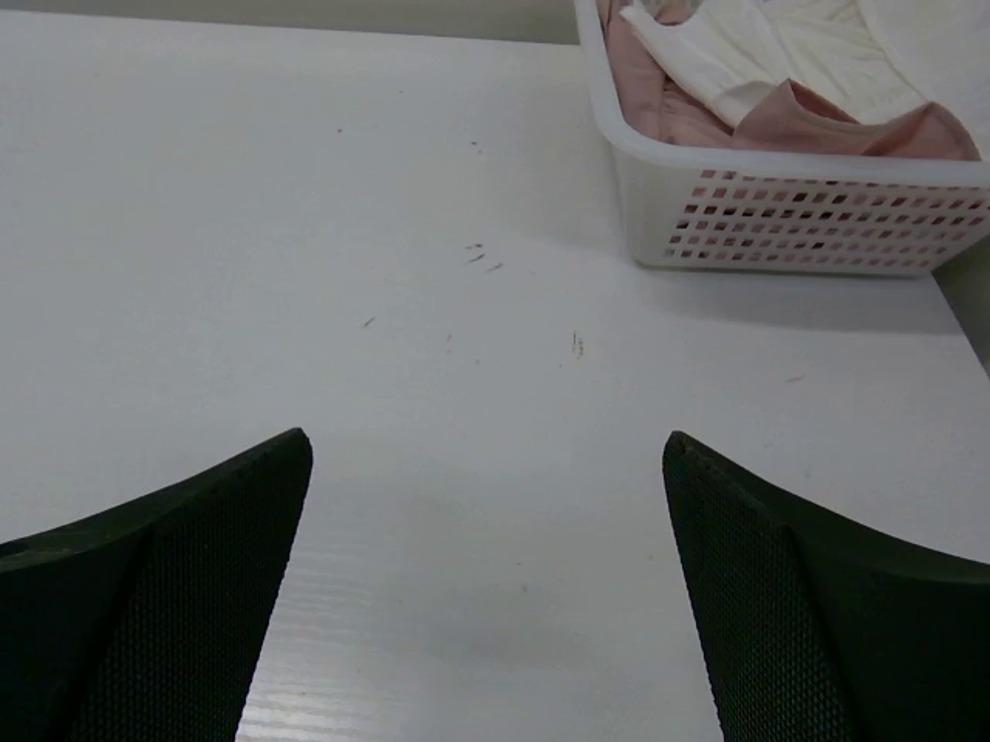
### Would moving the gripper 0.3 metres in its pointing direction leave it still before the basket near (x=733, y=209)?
No.

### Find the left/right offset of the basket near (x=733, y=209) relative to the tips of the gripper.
12.2 centimetres to the right.

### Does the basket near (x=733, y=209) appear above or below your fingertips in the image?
Above.

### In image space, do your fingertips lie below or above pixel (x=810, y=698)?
Above.

